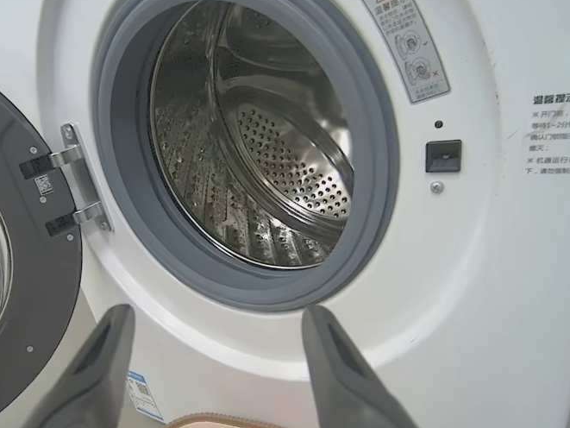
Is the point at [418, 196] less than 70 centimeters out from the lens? Yes
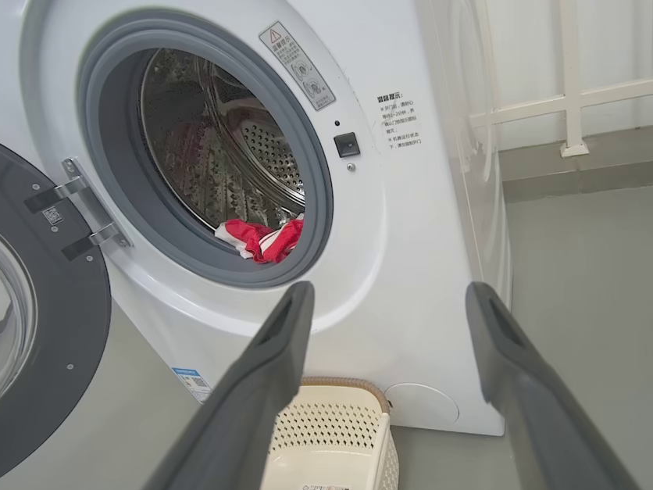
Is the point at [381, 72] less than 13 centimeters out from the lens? No
